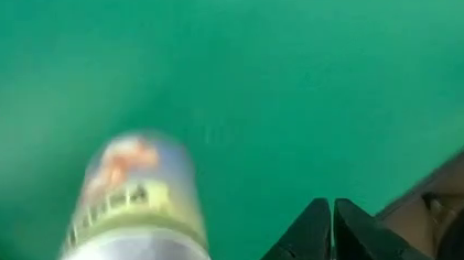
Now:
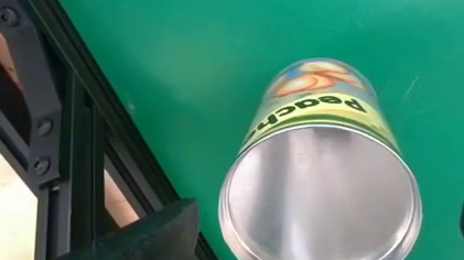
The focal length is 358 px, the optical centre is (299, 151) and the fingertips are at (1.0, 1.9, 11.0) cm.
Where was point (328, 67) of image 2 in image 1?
[124, 150]
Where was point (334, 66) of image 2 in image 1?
[129, 145]
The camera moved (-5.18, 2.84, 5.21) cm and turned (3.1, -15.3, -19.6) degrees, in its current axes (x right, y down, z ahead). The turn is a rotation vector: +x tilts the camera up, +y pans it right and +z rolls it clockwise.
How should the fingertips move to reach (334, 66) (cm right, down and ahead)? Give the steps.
In image 1: (129, 145)
Lens distortion: small
Without the rotation = (129, 145) rotated by (-3.1, 15.3, 19.6) degrees = (241, 127)
Shift in x = 241 - 334 = -93 px
Pixels from centre = 241 - 299 = -58 px
Depth = (focal length * move right - pixels from centre * move ahead) / shift = (358 * (-5.18) - (-58) * 5.21) / (-93) = (-1854.44 - (-302.18)) / (-93) = -1552.26 / (-93) = 16.7 cm
Right of the camera = (x - centre x) * depth / focal length = (334 - 299) * 16.7 / 358 = 1.6 cm
Down from the camera = (y - centre y) * depth / focal length = (66 - 151) * 16.7 / 358 = -4.0 cm
Offset = (right, down, depth) - fingertips = (1.6, -4.0, 16.7) - (1.0, 1.9, 11.0) = (0.6, -5.9, 5.7) cm
Would closing now pinch that exact spot? no
